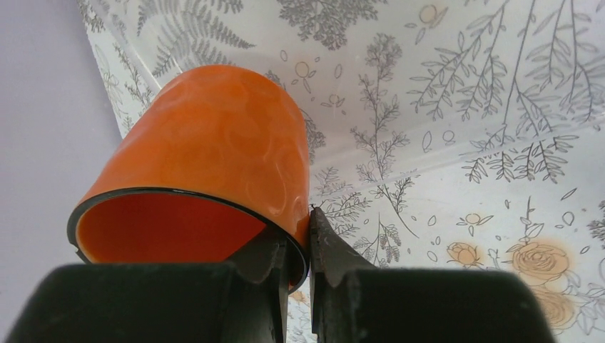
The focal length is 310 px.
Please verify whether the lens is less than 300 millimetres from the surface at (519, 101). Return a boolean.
True
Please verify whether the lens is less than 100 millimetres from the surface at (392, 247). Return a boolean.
False
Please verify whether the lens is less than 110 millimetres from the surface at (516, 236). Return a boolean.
False
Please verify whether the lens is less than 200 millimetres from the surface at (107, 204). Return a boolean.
True
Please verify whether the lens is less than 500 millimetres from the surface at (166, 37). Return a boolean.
True
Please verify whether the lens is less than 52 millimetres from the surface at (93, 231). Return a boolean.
False
